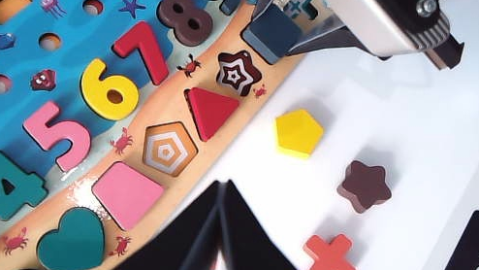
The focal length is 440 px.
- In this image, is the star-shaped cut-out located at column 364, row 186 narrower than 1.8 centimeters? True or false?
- False
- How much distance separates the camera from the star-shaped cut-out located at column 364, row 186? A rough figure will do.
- ~30 centimeters
